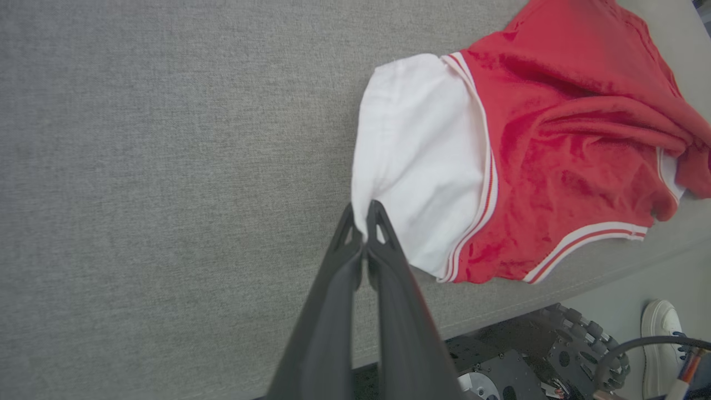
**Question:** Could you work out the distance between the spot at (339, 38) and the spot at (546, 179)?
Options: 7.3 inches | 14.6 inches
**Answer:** 7.3 inches

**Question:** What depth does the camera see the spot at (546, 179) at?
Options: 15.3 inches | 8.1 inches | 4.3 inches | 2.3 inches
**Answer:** 8.1 inches

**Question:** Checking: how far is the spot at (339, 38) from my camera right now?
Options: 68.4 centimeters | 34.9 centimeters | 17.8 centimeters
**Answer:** 17.8 centimeters

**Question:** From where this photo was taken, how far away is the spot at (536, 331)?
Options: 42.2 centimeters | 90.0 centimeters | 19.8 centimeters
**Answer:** 42.2 centimeters

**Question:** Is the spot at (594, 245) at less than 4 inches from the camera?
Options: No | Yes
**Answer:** No

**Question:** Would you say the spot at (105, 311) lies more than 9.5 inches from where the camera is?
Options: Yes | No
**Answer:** No

